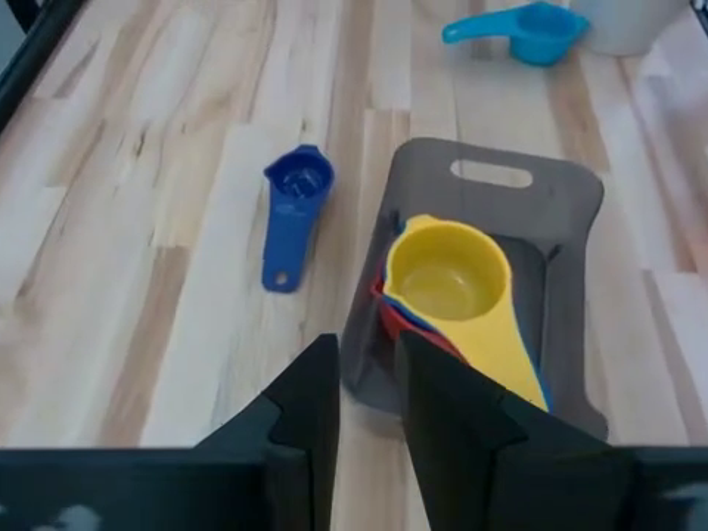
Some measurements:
Operator: which is nearer, the yellow cup near 449,278 or the surface at 130,221
Robot: the yellow cup near 449,278
Operator: So how far away from us is the surface at 59,373 in this picture? (Unit: cm)
Robot: 33 cm
Operator: Estimate the depth separation of the surface at 499,219 relative to the surface at 149,348. (Unit: cm)
Robot: 6 cm
